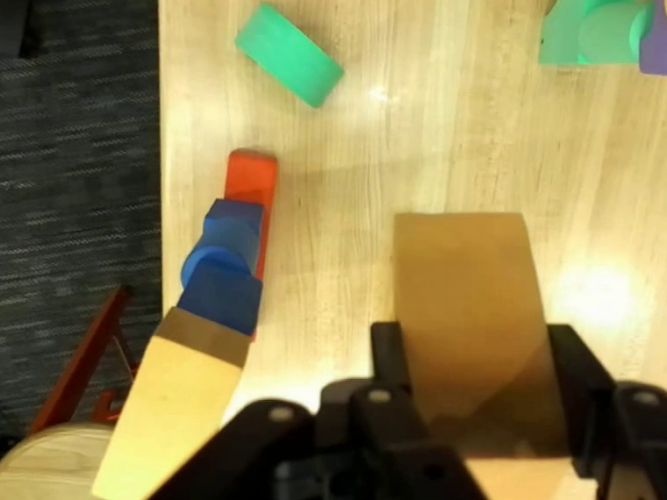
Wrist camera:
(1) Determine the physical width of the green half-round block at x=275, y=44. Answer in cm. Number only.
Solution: 3.7
